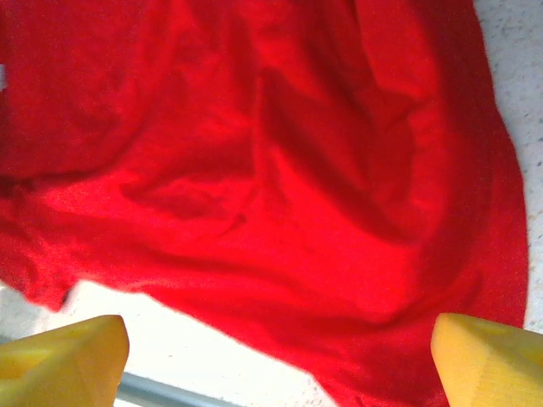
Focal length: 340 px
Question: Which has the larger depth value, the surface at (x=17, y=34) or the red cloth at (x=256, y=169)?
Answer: the surface at (x=17, y=34)

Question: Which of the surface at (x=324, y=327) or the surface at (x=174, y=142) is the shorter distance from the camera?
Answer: the surface at (x=324, y=327)

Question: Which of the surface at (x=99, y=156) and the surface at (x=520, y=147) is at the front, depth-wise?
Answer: the surface at (x=520, y=147)

